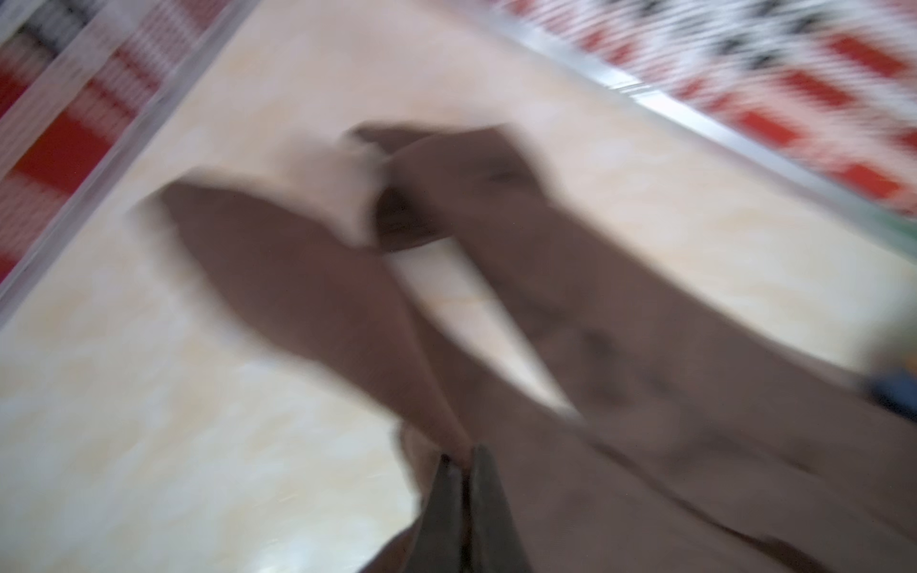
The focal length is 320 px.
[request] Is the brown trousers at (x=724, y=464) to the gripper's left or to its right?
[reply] Should be right.
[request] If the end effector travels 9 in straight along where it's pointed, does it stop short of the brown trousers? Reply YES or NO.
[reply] NO
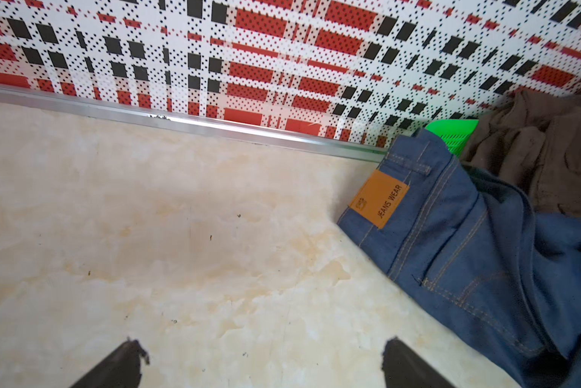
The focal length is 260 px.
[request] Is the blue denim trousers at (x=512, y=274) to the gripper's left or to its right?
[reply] Should be right.
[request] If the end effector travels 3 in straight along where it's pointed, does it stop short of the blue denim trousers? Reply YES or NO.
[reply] YES
